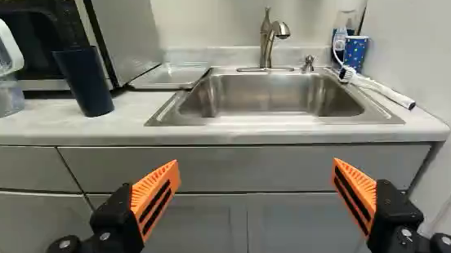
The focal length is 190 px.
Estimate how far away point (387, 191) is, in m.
0.12
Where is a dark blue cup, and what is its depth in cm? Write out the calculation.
Position in the image: (85, 82)
Opposite edges: (70, 87), (103, 70)
Apparent size = sqrt((103 - 70)^2 + (87 - 70)^2) = 37 px
True size: about 8.0 cm
Depth = focal length * true size / apparent size = 190 * 8.0 / 37 = 41.1 cm
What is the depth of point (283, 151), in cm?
43.2
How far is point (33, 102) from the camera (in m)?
0.54
